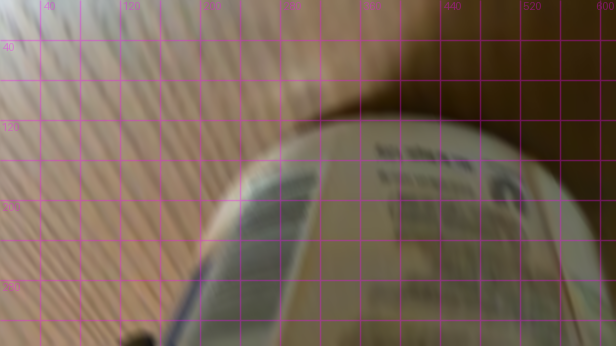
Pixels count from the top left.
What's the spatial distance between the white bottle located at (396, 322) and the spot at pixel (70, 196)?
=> I get 8.2 cm.
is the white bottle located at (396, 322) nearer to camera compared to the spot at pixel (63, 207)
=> Yes.
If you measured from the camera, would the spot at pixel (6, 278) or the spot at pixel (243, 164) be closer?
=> The spot at pixel (243, 164) is the nearer one.
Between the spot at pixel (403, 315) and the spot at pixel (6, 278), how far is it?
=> Somewhere around 11.4 cm.
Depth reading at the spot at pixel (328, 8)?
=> It's roughly 8.3 cm from the lens.
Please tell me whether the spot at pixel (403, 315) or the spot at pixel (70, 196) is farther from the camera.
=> My answer is the spot at pixel (70, 196).
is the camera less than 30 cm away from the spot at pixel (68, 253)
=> Yes.
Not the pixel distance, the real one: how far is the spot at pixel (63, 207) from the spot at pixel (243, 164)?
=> I'd say 4.1 cm.
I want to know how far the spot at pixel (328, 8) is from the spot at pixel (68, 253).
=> I get 8.3 cm.
